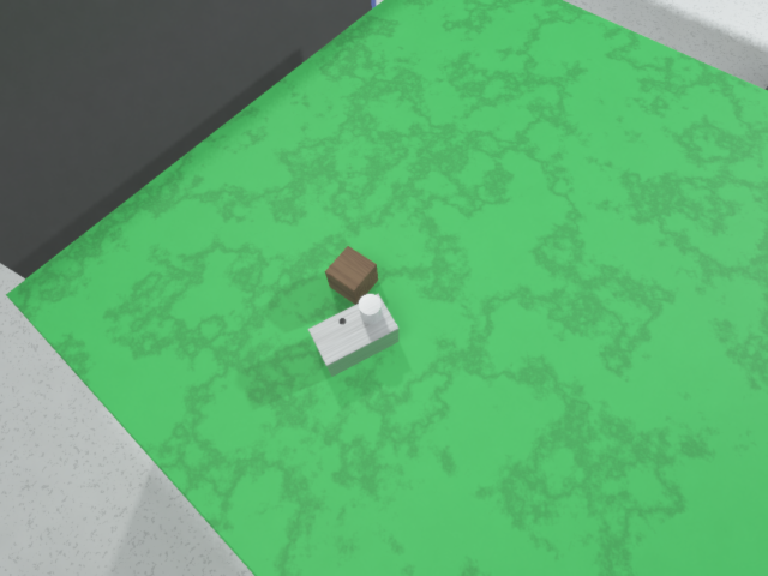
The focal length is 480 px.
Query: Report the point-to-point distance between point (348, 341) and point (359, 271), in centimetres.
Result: 7.2
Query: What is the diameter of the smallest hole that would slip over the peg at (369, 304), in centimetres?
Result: 2.0
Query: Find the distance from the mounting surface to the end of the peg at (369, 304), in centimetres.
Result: 2.4
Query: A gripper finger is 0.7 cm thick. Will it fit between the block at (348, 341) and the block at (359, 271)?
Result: yes
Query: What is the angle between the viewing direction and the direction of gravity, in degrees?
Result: 26
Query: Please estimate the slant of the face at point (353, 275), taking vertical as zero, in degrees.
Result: 90
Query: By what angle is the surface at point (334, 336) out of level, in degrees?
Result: 0
